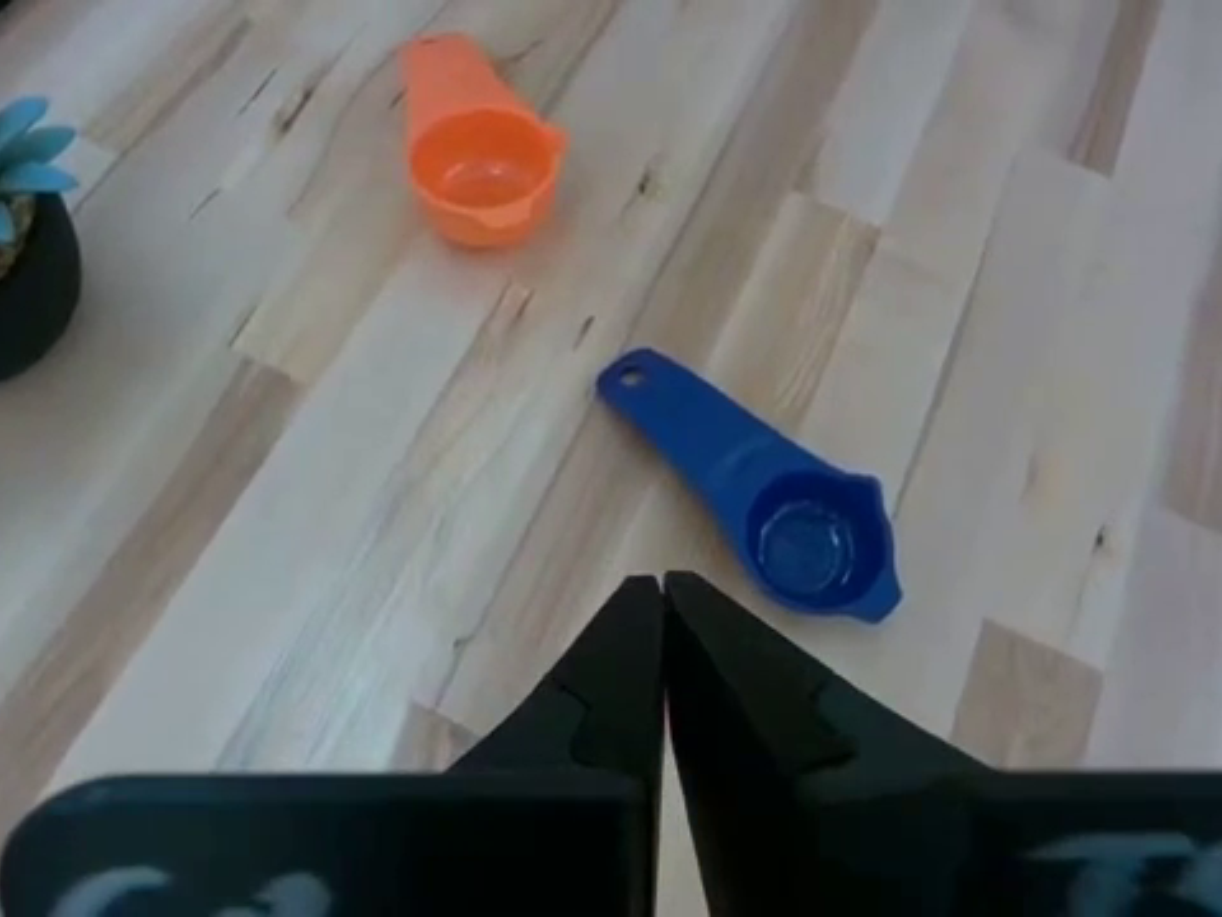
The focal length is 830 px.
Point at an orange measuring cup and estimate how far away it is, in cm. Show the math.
Location: (482, 149)
Edge pixels: (409, 144), (562, 134)
Apparent span = sqrt((562 - 409)^2 + (144 - 134)^2) = 153 px
True span: about 6.2 cm
Depth = focal length * true span / apparent span = 830 * 6.2 / 153 = 33.6 cm
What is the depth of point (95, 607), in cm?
28.4
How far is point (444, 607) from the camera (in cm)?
29.2
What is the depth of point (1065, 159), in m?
0.386
